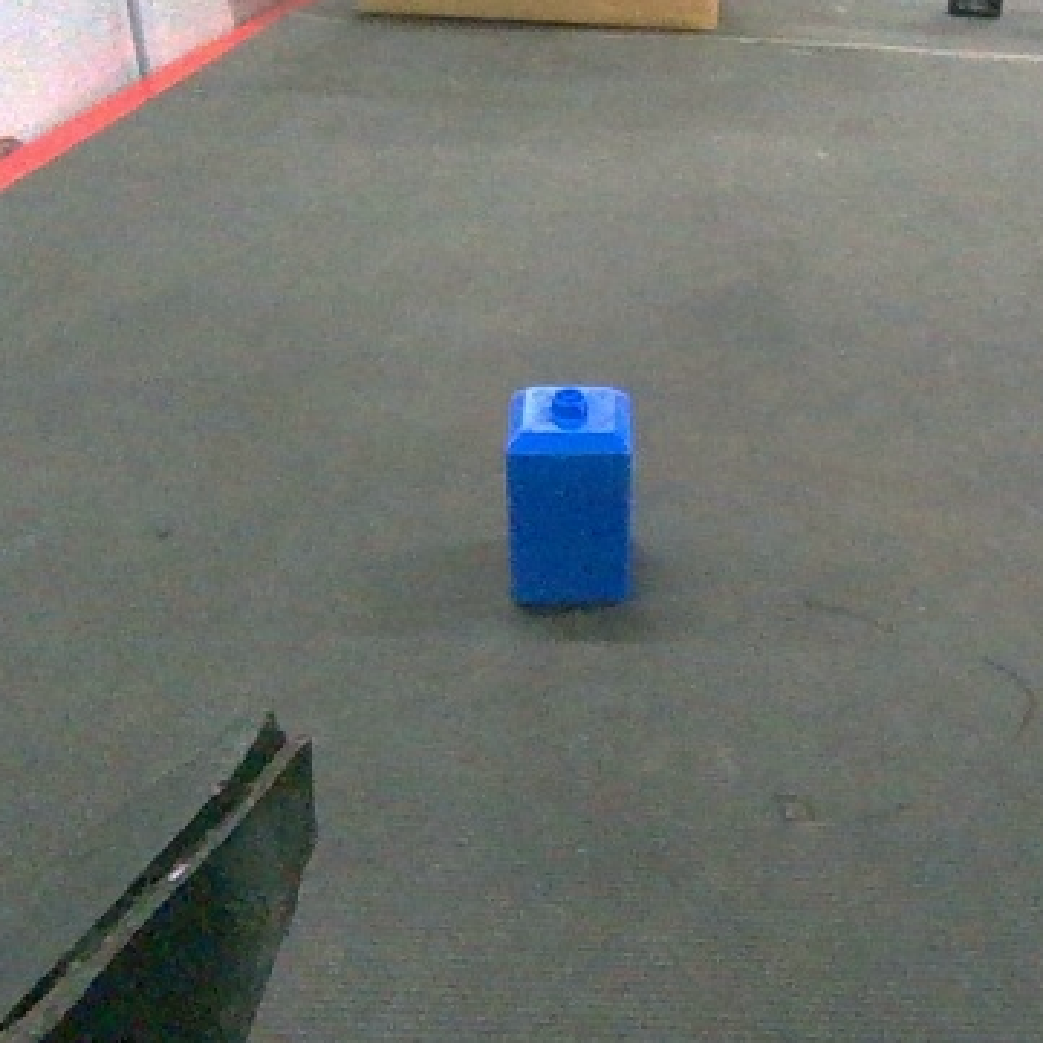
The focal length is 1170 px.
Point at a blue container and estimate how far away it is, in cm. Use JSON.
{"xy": [570, 431], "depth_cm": 41.8}
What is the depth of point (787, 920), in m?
0.331
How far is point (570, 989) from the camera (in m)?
0.310
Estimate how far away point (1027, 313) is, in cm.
72.3
